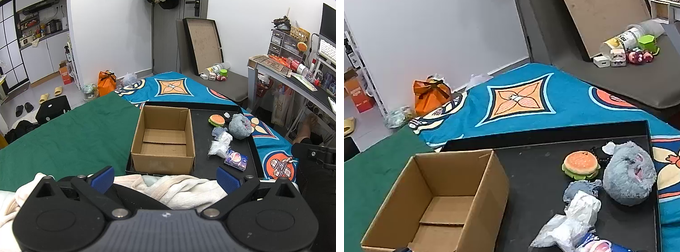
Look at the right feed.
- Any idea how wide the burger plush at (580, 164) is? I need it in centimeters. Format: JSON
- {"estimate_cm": 6.2}
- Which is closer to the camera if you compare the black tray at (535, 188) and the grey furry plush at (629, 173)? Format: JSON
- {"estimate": "grey furry plush"}
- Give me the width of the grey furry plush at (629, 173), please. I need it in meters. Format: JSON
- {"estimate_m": 0.078}
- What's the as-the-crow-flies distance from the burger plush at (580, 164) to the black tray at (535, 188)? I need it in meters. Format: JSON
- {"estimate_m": 0.090}
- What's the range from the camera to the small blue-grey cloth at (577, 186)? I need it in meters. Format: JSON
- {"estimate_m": 0.524}
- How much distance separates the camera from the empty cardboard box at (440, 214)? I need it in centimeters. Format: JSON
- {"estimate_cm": 56.8}
